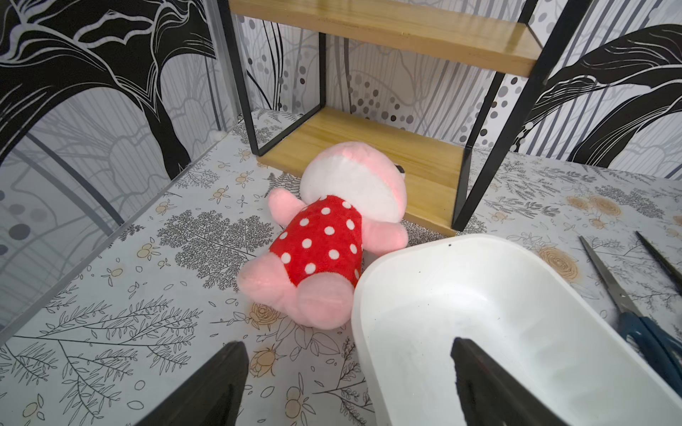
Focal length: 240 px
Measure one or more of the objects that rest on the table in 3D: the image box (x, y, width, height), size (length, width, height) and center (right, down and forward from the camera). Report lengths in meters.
- pink plush toy: [237, 142, 171, 187]; [0.148, 0.122, 0.087]; [-0.011, 0.020, 0.213] m

